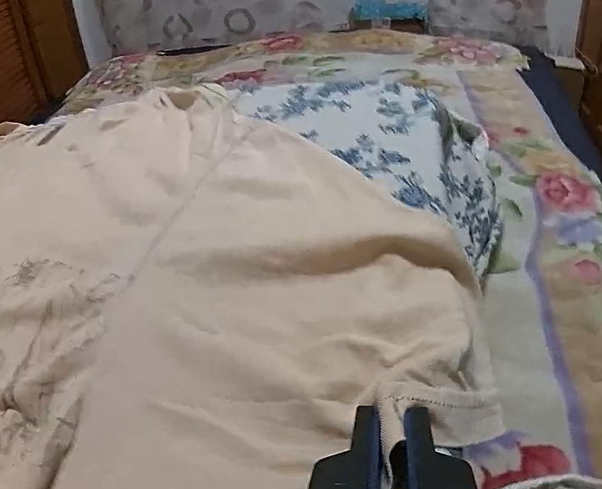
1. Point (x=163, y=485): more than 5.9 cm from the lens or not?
yes
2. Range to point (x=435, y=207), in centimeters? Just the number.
21.5
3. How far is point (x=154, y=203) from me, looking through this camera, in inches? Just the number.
9.5
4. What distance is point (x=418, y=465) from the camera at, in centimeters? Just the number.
8.8
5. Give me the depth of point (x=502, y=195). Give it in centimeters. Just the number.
63.7
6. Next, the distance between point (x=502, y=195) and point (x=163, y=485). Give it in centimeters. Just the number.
63.8
